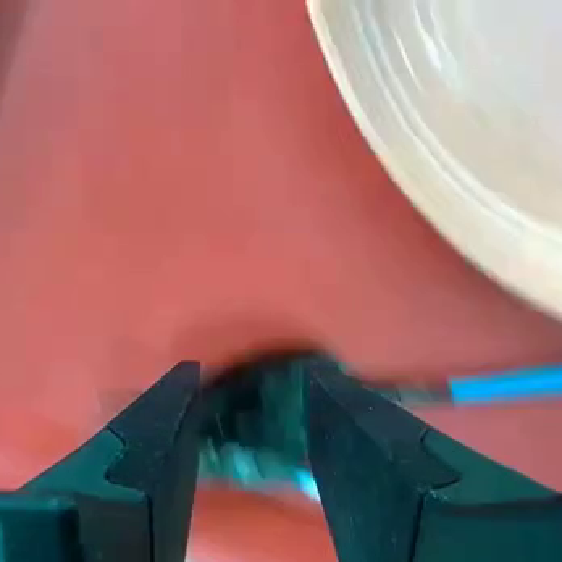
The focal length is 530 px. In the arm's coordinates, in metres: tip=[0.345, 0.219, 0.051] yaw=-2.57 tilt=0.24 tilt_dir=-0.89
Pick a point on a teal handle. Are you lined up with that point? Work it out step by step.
Teal handle: pixel (546, 383)
Where the gripper would land: (247, 334)
Offset right in the picture ≈ 0.098 m
Offset up in the picture ≈ -0.016 m
Picture right, in the arm's axes = (cos(yaw), sin(yaw)) = (cos(-2.57), sin(-2.57)) = (-0.841, -0.541)
Picture up, in the arm's axes = (-sin(yaw), cos(yaw)) = (0.541, -0.841)
Move = offset right * picture right + offset up * picture up = 0.098 * (-0.841, -0.541) + (-0.016) * (0.541, -0.841) = (-0.091, -0.040) m
Target = tip + move = (0.345, 0.219) + (-0.091, -0.040) = (0.254, 0.179) m
Distance to move = sqrt((-0.091)^2 + (-0.040)^2) = 0.099 m
Lined up (within 0.02 m)? 0.099 >= 0.02, so no
